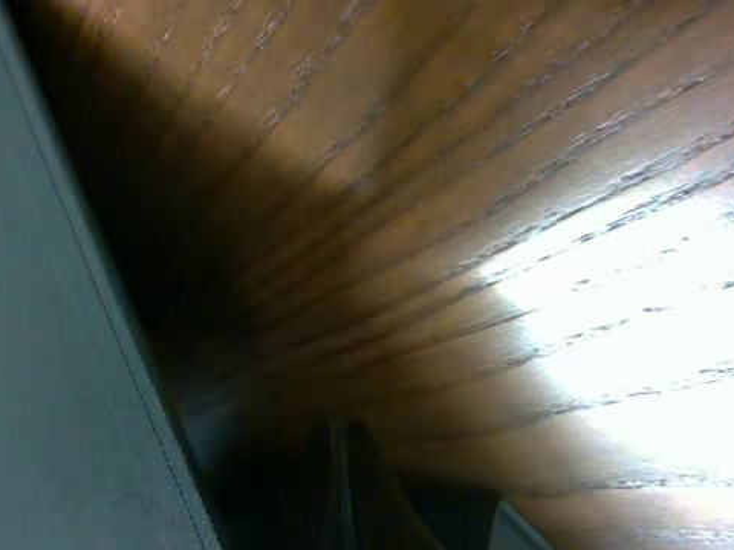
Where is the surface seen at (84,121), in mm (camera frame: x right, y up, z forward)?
(-61, 33, 103)

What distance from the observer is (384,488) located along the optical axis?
0.222ft

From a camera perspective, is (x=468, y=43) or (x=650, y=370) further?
(x=650, y=370)

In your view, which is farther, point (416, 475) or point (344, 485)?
point (416, 475)

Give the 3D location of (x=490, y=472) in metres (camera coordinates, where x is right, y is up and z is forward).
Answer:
(0.031, -0.051, 0.130)

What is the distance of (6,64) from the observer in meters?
0.088

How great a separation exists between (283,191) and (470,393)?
61 mm

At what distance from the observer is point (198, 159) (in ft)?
0.323

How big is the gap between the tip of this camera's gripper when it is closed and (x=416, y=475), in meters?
0.059

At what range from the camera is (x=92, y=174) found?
11.2 cm

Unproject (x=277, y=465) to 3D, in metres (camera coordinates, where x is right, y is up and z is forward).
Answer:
(-0.032, -0.067, 0.173)

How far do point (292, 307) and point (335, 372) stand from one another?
2.2 centimetres

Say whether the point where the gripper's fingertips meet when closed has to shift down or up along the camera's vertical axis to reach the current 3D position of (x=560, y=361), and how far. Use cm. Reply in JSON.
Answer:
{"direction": "up", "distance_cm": 1.8}

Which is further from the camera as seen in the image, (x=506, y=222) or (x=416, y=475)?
(x=416, y=475)

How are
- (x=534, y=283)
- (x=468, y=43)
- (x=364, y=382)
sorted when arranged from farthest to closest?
(x=364, y=382) → (x=534, y=283) → (x=468, y=43)

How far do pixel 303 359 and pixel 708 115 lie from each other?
0.097m

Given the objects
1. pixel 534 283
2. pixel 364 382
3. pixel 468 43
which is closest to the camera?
pixel 468 43

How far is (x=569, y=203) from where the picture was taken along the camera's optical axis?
3.10 inches

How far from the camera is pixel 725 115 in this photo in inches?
2.56

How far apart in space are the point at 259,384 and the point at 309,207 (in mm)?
69

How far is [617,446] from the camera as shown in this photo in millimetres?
109

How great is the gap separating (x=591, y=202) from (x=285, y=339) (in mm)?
78

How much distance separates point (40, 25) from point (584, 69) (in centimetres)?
9.7

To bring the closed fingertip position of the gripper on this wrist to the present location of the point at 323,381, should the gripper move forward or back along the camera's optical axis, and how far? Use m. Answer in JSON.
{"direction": "forward", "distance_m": 0.036}

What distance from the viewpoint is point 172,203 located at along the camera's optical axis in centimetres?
10.9

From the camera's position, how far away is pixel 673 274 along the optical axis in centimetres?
8.0

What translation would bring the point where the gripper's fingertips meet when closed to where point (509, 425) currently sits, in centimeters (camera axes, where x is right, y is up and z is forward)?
(4.0, 0.0, 2.2)
